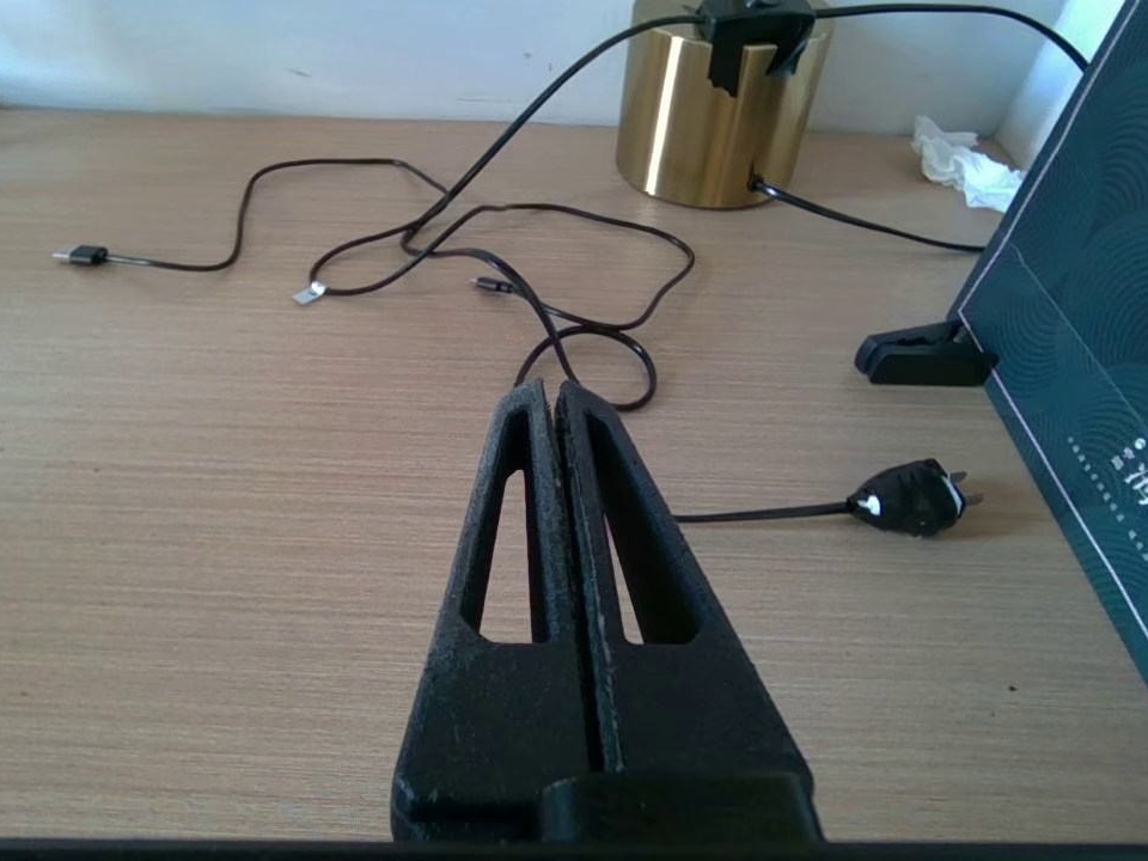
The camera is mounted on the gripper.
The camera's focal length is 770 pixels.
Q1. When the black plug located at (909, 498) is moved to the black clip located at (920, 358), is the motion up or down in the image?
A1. Up

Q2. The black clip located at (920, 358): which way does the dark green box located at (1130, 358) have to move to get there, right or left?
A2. Left

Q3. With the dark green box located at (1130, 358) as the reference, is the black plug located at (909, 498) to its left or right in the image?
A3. Left

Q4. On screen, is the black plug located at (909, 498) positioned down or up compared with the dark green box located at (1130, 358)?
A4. Down

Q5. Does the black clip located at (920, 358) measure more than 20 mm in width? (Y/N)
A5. Y

